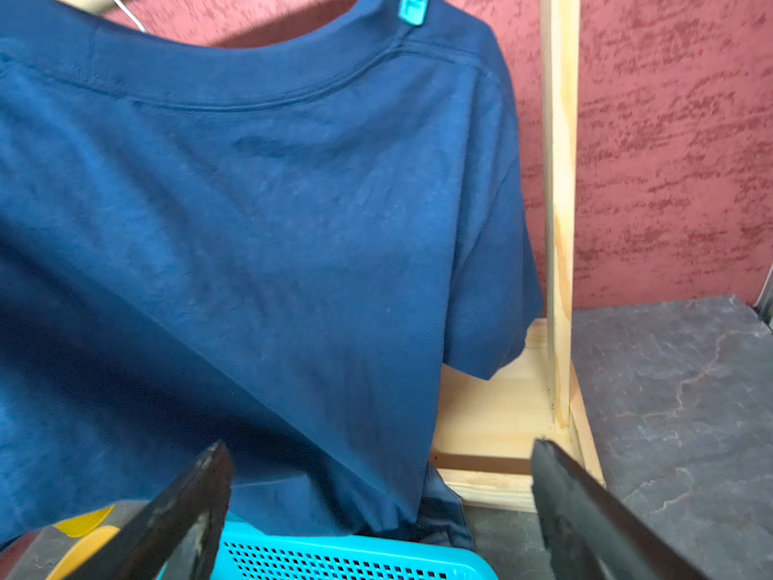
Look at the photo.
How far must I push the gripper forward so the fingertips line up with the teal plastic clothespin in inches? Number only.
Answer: 7.2
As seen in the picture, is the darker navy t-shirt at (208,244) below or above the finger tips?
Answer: Above.
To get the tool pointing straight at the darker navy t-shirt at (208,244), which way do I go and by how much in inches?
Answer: left 4.0 and up 0.4
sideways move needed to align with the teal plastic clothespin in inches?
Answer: right 0.9
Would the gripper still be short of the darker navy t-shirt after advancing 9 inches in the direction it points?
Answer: Nope.
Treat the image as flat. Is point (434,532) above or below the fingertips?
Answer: Below.
